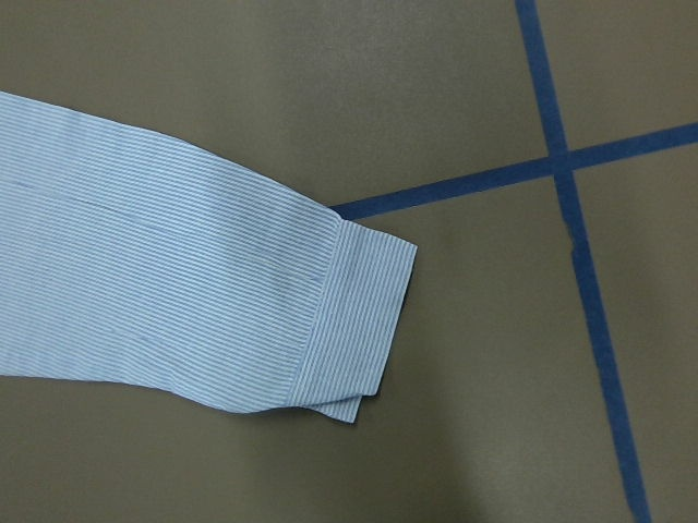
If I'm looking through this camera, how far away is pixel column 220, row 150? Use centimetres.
29.1 cm or so.
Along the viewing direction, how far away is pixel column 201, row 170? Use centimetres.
28.8 cm from the camera.
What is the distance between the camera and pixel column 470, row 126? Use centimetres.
The depth is 26.9 cm.
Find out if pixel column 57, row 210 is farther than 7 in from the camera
yes
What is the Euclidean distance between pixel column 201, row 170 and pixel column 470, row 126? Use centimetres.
Best guess: 15.2 cm.
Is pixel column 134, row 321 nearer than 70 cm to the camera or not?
yes
